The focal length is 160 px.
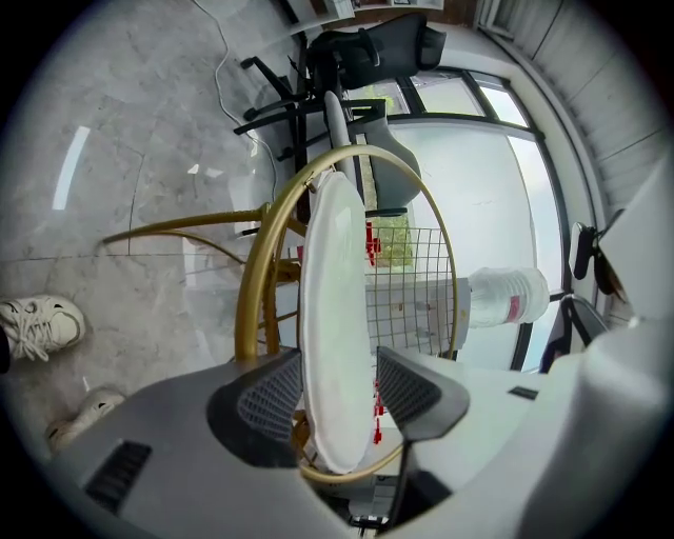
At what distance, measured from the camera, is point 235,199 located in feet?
1.772

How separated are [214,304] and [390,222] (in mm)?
1226

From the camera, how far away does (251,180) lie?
0.612m

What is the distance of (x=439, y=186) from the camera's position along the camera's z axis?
41.28 inches

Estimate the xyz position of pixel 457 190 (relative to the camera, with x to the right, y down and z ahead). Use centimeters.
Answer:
(96.3, -63.2, 100.7)

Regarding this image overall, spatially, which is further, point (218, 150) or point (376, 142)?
point (376, 142)

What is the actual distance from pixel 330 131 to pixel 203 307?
674 millimetres

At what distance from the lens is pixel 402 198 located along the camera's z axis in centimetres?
70.9

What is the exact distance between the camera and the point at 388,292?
0.529 m

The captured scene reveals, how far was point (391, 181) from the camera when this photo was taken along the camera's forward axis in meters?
0.713

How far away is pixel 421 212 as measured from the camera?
1107 millimetres

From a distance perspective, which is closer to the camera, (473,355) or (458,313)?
(458,313)

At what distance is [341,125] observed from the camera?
366 mm

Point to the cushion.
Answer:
[335, 315]

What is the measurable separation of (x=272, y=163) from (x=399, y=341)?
103.5 centimetres

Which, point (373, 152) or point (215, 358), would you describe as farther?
point (215, 358)

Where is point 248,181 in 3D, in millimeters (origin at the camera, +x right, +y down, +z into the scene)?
(-391, -387, 595)

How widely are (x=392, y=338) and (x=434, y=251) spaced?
0.883 m
